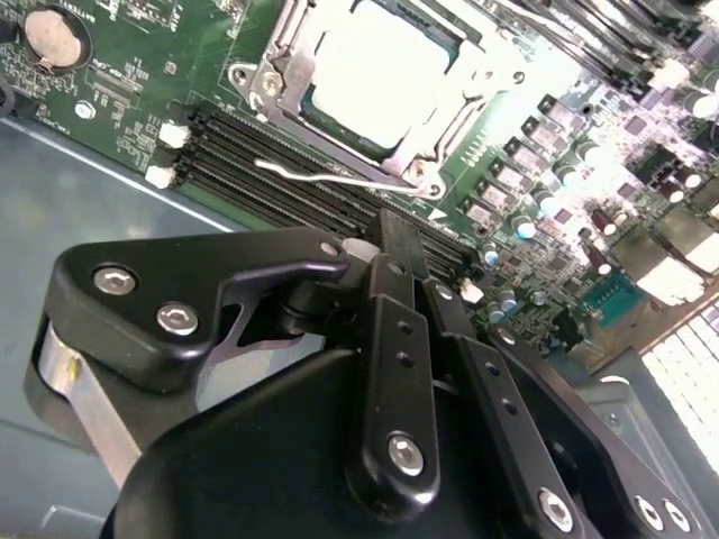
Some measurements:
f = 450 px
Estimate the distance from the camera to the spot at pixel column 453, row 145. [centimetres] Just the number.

18.3

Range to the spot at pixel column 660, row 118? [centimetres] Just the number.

17.8

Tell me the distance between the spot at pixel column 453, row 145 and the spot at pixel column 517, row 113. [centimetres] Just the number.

2.8

